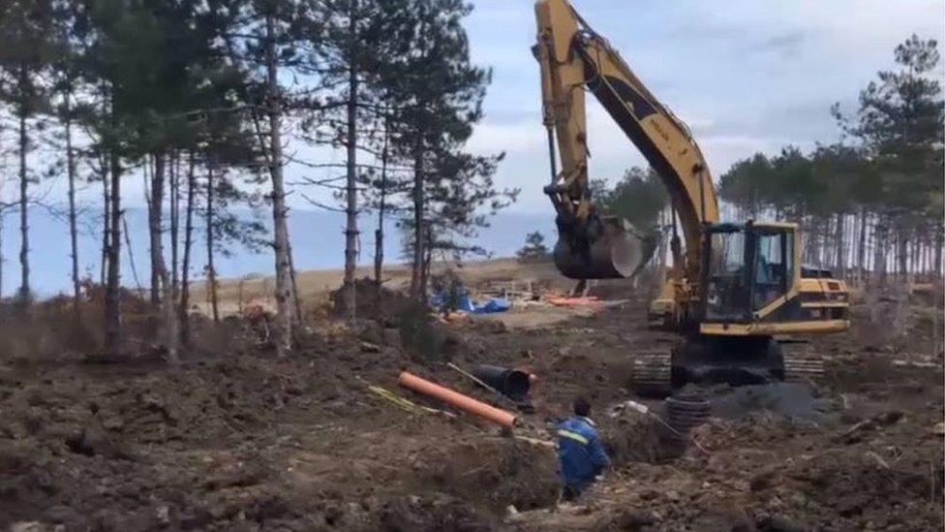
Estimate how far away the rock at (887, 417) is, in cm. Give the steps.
Edges: (875, 421), (903, 413)
True span ≈ 30.3 cm
Span in pixels = √((903 - 875)² + (421 - 413)²) = 29 px
Focal length ≈ 1320 px
Distance = focal length × true span / span in pixels = 1320 × 30.3 / 29 = 1379.2 cm
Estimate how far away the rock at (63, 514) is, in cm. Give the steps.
Edges: (44, 512), (82, 518)
True span ≈ 27.1 cm
Span in pixels = √((82 - 44)² + (518 - 512)²) = 38 px
Distance = focal length × true span / span in pixels = 1320 × 27.1 / 38 = 941.4 cm
